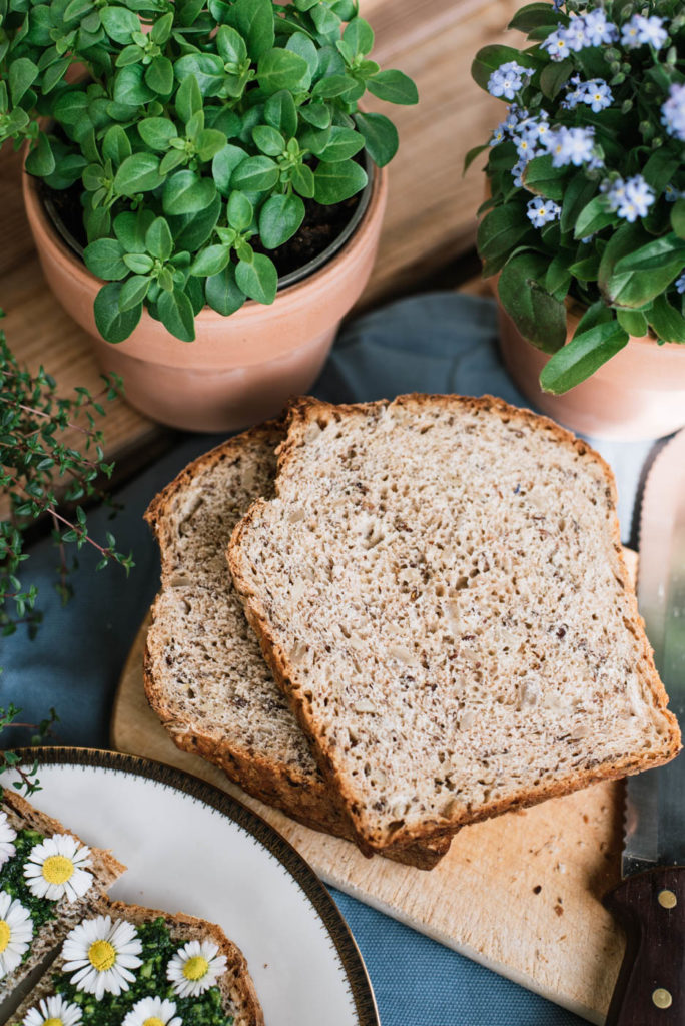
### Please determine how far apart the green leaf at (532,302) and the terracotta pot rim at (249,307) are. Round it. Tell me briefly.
Approximately 10 cm.

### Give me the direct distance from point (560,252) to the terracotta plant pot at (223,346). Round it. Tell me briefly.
Approximately 12 cm.

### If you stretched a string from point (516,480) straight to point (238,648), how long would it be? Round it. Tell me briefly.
It's about 12 cm.

